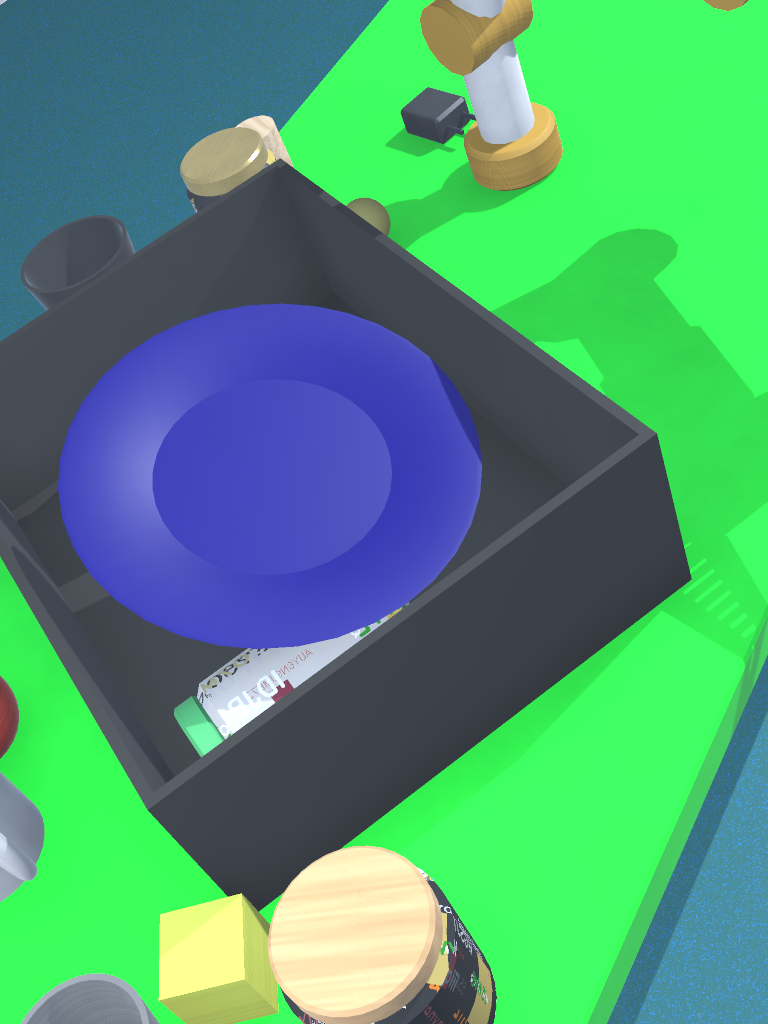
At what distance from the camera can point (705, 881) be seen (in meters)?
1.332

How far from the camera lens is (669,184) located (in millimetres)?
957

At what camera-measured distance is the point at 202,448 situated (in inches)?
29.37

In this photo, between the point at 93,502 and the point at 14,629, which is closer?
the point at 93,502

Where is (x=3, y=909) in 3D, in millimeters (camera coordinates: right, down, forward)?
(-211, 221, 732)

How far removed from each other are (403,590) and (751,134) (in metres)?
0.496

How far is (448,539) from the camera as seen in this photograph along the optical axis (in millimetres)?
702

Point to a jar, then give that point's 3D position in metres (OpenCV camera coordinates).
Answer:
(376,946), at (-0.003, 0.179, 0.542)

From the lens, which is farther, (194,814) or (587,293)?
(587,293)

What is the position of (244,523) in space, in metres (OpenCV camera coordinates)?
(-0.076, 0.006, 0.718)

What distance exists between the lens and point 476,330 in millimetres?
762

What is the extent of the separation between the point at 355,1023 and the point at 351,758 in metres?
0.146

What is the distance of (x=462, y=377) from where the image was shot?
0.844 m

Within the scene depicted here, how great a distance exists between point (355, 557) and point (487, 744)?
12.2 cm

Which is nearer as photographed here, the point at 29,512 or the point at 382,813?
the point at 382,813

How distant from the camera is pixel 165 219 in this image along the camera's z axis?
8.086ft

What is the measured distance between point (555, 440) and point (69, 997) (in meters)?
0.392

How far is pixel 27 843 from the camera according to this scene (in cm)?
73.8

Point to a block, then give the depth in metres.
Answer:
(216, 963), 0.621 metres
